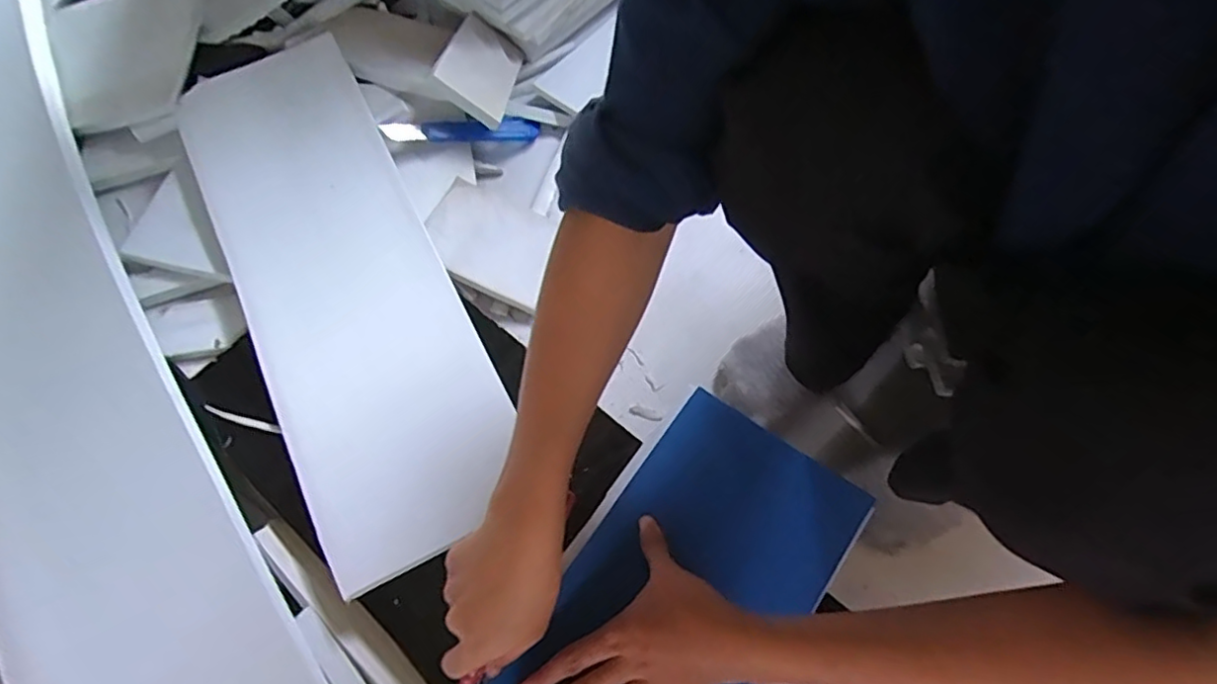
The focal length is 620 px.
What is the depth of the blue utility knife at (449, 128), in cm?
64.7
